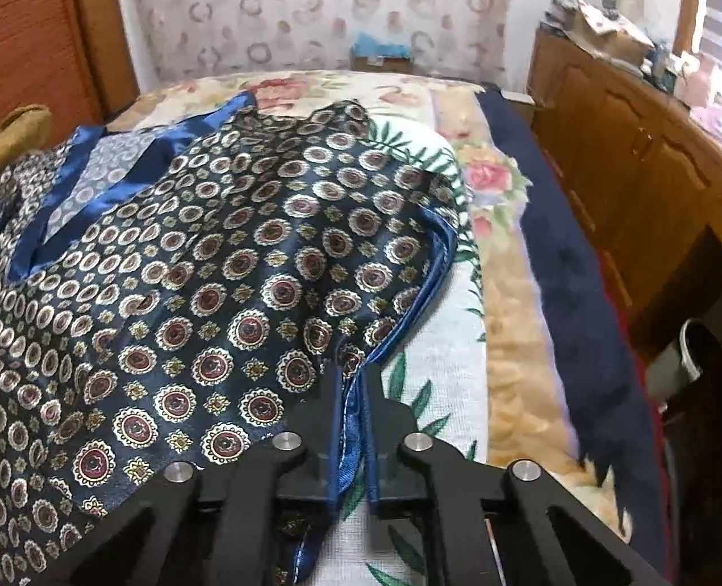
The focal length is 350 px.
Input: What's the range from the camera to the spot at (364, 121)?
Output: 22.2 centimetres.
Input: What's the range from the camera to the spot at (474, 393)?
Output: 12.4 centimetres.
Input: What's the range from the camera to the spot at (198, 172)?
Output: 20.4 centimetres.
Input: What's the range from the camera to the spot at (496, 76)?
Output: 158.7 centimetres.
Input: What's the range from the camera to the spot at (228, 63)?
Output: 161.1 centimetres.
